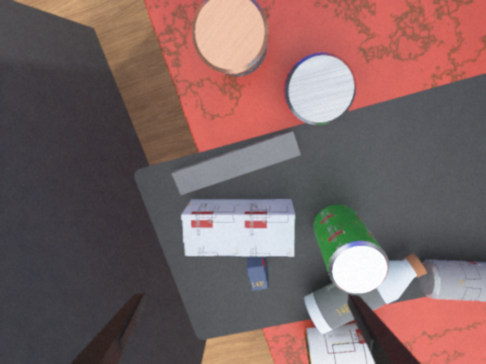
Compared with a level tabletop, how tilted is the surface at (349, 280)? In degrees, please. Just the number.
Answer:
0
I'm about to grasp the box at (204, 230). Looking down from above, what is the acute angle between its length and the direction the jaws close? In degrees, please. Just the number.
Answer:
1
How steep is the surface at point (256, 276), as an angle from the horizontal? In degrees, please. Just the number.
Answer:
0
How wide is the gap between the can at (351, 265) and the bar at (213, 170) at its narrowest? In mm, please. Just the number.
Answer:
88
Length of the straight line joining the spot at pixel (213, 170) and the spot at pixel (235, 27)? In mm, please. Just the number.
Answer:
193
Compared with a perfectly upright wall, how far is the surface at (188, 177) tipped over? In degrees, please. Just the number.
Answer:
90
